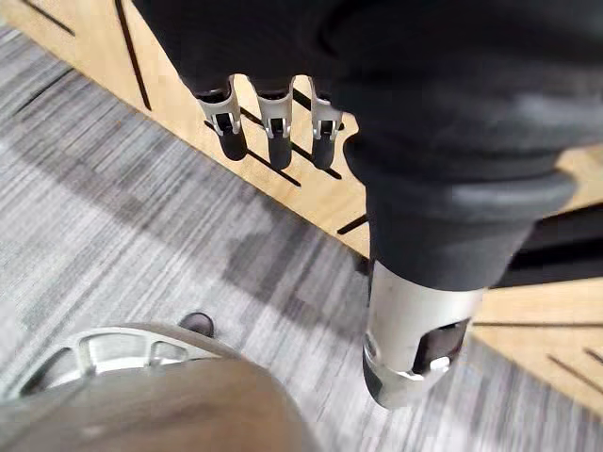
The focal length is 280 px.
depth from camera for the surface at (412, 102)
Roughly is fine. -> 5 cm
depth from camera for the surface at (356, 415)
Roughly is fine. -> 64 cm
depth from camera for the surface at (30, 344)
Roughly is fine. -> 50 cm
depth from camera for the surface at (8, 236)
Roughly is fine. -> 54 cm
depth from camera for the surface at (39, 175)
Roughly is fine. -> 58 cm
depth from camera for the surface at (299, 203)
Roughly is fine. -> 58 cm
